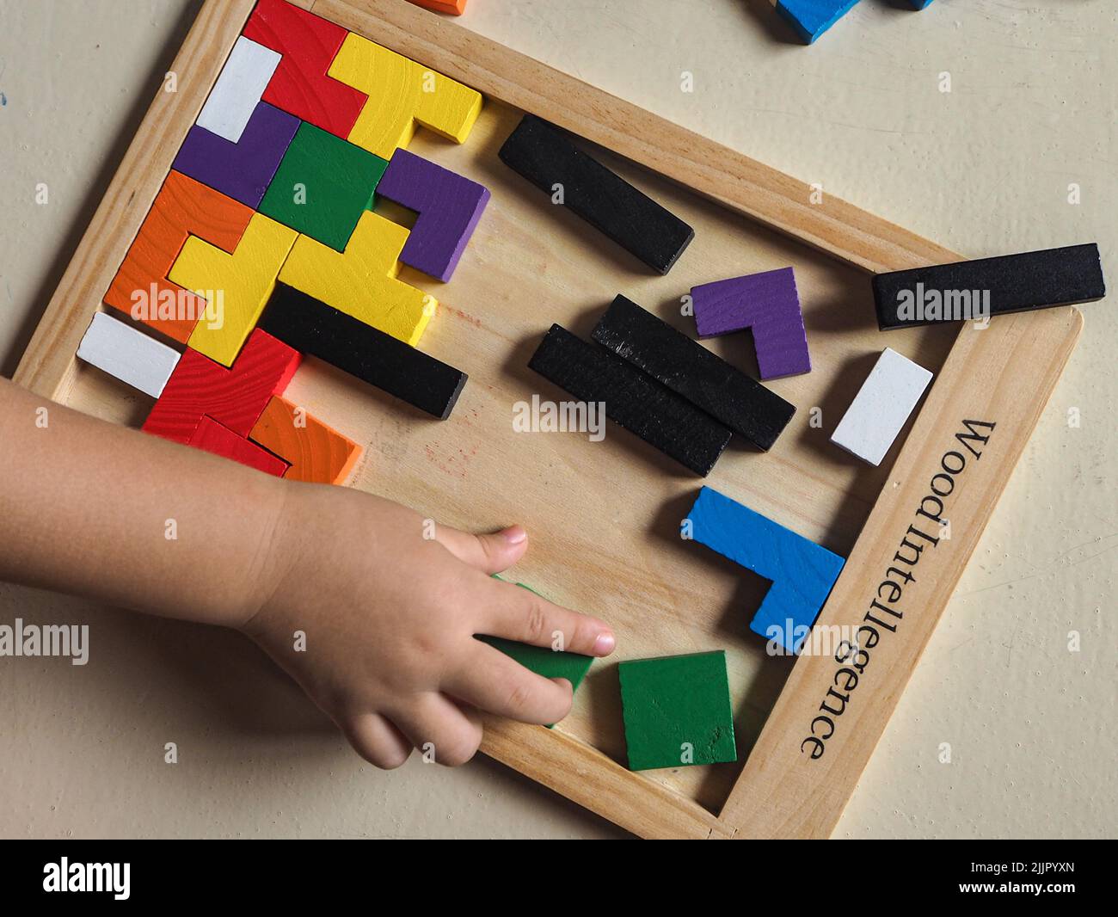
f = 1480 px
direct distance the loose puzzle piece at (990, 287)–the orange puzzle piece at (166, 247): 26.8 cm
the yellow puzzle piece at (402, 97) measured length: 5.1 cm
the blue wooden block at (770, 562) actual length: 5.4 cm
longest side of the loose puzzle piece at (990, 287): 7.2 cm
required jaw opening for the loose puzzle piece at (990, 287): 1.8 cm
distance the yellow puzzle piece at (402, 97) to the red puzzle piece at (223, 390): 11.3 cm
the blue wooden block at (770, 562) est. width: 3.3 cm
the orange puzzle piece at (166, 247) longest dimension: 5.0 cm
